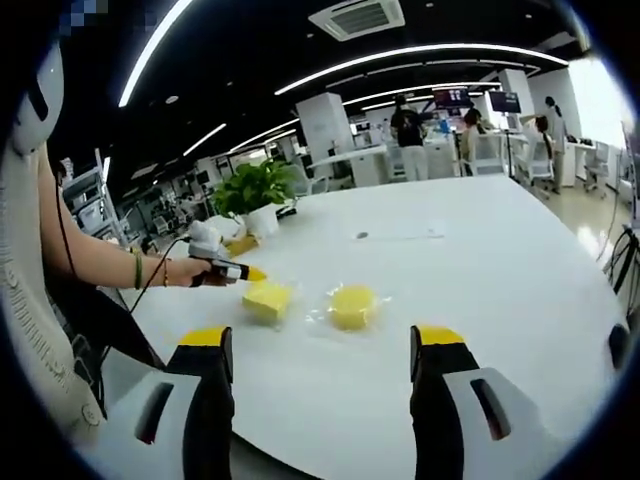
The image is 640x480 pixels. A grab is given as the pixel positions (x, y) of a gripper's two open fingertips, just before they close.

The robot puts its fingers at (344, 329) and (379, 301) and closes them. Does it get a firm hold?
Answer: Yes

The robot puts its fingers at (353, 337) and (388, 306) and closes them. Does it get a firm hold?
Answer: No

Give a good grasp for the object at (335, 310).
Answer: [[333, 321], [377, 301]]

